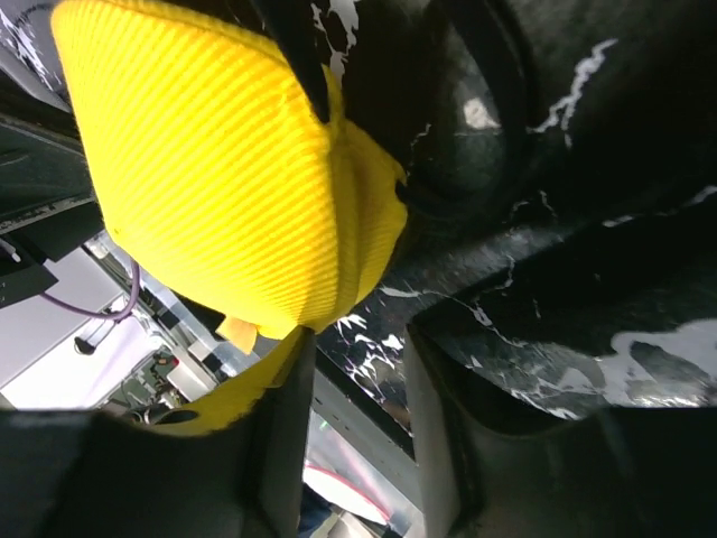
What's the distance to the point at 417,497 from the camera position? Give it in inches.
About 14.0 inches
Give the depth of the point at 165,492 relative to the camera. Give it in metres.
About 0.046 metres
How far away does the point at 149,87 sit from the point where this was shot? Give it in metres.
About 0.088 metres
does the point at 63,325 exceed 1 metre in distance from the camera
Yes
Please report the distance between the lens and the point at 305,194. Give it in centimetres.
About 9.1 centimetres
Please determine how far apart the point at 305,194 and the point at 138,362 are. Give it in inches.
About 123.0 inches
